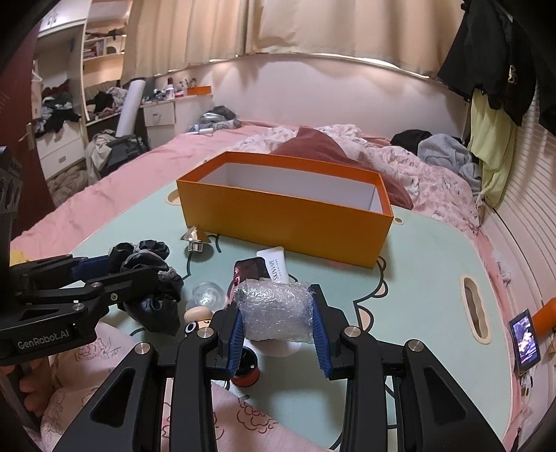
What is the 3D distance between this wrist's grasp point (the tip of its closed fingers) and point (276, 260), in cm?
8.1

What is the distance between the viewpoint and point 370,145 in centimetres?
85.8

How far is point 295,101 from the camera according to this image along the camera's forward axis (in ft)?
4.004

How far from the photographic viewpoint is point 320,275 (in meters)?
0.209

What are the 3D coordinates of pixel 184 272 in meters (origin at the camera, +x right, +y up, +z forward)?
(-0.097, -0.037, 0.205)

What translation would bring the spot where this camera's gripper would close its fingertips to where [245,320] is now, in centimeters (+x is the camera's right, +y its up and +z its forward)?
(-1.7, -0.3, -3.2)

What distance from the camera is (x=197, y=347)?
0.067 meters

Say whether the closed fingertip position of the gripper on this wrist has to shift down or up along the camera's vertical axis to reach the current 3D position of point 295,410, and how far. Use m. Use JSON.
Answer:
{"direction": "down", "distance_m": 0.080}

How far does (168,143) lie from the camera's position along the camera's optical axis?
1128 millimetres

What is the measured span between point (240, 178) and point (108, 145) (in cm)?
159.6

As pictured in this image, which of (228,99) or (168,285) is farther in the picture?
(228,99)

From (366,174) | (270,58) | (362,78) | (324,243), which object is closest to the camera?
(324,243)

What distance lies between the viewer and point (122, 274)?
0.360 ft

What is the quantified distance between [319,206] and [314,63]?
4.433 feet

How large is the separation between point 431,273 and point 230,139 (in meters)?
1.228

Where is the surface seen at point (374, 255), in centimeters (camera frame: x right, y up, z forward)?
(10.0, -2.0, 20.7)

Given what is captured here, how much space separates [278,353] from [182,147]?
47.49 inches

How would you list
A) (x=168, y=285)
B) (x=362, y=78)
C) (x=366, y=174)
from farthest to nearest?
(x=362, y=78) > (x=366, y=174) > (x=168, y=285)

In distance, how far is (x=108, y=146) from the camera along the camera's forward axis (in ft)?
3.780

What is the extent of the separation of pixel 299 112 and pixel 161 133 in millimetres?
999

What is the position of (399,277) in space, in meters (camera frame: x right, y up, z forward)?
(0.135, -0.045, 0.206)

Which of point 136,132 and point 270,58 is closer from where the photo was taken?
point 270,58

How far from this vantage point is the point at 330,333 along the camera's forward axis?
76 millimetres

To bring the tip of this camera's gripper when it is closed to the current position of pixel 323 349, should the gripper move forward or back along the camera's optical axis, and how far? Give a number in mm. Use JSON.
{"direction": "back", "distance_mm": 56}

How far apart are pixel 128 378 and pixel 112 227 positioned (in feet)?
1.000

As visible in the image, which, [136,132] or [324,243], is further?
[136,132]

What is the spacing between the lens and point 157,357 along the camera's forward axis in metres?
0.063
